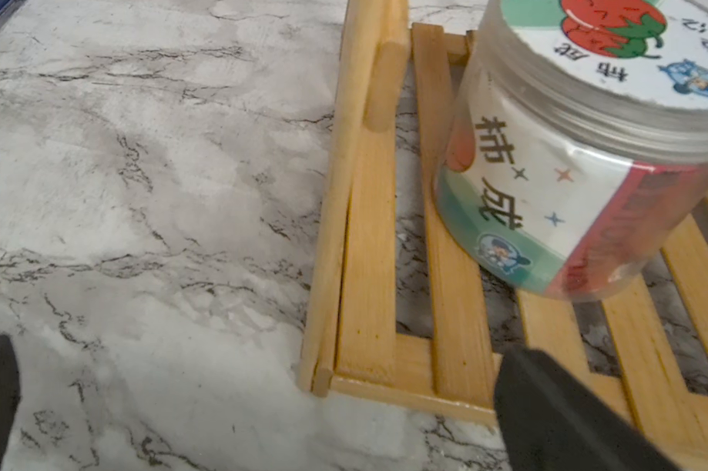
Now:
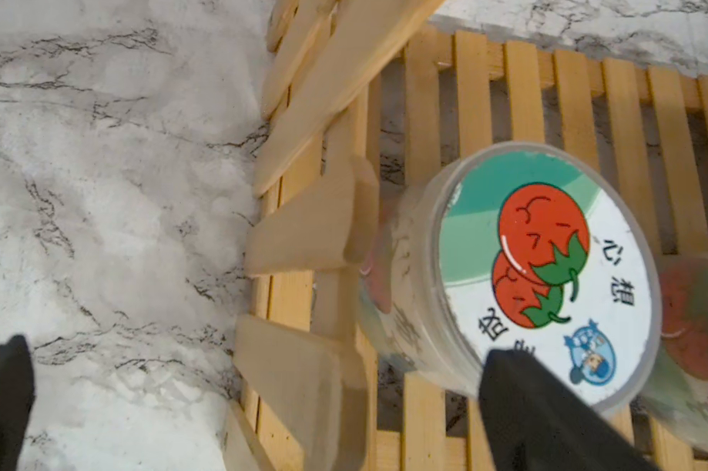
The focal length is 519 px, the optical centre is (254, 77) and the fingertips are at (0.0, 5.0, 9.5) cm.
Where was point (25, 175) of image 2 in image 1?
[118, 131]
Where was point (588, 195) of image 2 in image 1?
out of view
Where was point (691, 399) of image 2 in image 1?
out of view
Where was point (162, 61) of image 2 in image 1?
[245, 65]
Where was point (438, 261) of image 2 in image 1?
[502, 18]
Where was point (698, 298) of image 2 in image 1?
out of view
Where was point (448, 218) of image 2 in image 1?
out of view
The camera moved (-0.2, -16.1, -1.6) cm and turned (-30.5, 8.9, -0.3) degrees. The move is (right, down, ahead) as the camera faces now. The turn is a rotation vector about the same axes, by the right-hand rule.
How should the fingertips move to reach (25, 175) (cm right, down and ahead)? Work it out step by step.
Match in image 1: (118, 131)
Lens distortion: small
Without the rotation = (118, 131) rotated by (30.5, -8.9, 0.3) degrees = (8, -168)
Disparity in y = -168 − 175 = -343 px
Pixels from centre = -168 − 77 = -245 px
Depth = (focal length × move down − pixels from centre × move ahead) ÷ disparity = (519 × (-16.1) − (-245) × (-1.6)) ÷ (-343) = (-8355.9 − 392) ÷ (-343) = -8747.9 ÷ (-343) = 25.5 cm
Right of the camera ≈ -11.2 cm
Down from the camera ≈ 4.5 cm
From the fingertips = (right, down, depth) − fingertips = (-11.2, 4.5, 25.5) − (0.0, 5.0, 9.5) = (-11.2, -0.5, 16.0) cm
If I closed now, would that point be between the fingertips? no
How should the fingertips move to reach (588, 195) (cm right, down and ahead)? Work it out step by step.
Match in image 1: out of view, so can't triangulate
Estimated depth ≈ 17.8 cm
Right of the camera ≈ 11.4 cm
Down from the camera ≈ 3.8 cm
From the fingertips = (right, down, depth) − fingertips = (11.4, 3.8, 17.8) − (0.0, 5.0, 9.5) = (11.4, -1.2, 8.3) cm
If I closed now, would that point be between the fingertips? no
